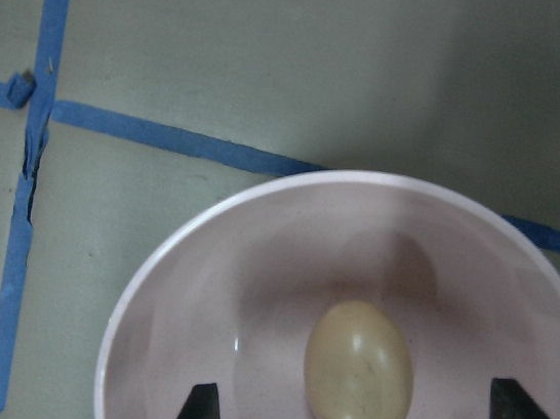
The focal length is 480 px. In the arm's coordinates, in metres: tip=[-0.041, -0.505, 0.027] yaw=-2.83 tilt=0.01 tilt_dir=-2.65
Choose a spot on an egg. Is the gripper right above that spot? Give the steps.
Egg: pixel (358, 375)
Where the gripper would land: (348, 378)
Gap right in the image ≈ 0.003 m
Gap up in the image ≈ 0.001 m
Image right, in the arm's axes = (cos(yaw), sin(yaw)) = (cos(-2.83), sin(-2.83)) = (-0.952, -0.307)
Image up, in the arm's axes = (-sin(yaw), cos(yaw)) = (0.307, -0.952)
Move = gap right × image right + gap up × image up = 0.003 × (-0.952, -0.307) + 0.001 × (0.307, -0.952) = (-0.003, -0.002) m
Goal = tip + move = (-0.041, -0.505) + (-0.003, -0.002) = (-0.044, -0.507) m
Length of the move = √((-0.003)² + (-0.002)²) = 0.004 m
Lined up (within 0.02 m)? 0.004 < 0.02, so yes
